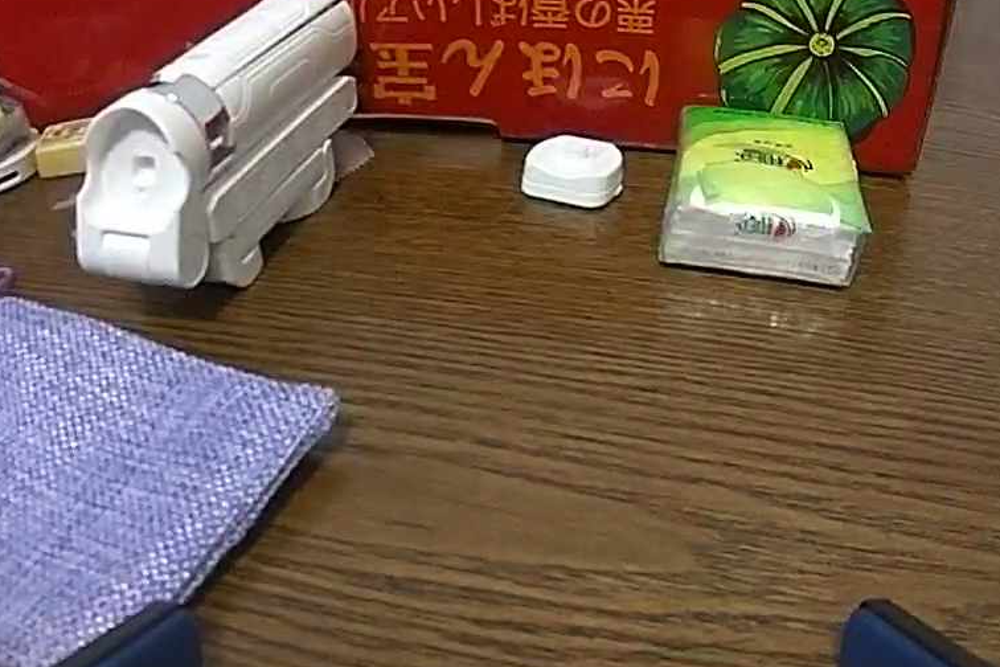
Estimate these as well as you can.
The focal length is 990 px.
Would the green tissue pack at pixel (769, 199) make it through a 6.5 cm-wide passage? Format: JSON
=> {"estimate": true}
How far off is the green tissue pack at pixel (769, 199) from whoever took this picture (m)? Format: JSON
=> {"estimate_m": 0.235}
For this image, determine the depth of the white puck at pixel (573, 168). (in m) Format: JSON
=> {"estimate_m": 0.271}
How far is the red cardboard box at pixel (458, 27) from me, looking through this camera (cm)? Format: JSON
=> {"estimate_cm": 28.0}
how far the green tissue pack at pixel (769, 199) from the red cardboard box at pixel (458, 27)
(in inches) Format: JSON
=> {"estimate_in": 4.3}
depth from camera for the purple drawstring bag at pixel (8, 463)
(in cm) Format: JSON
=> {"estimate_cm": 17.7}
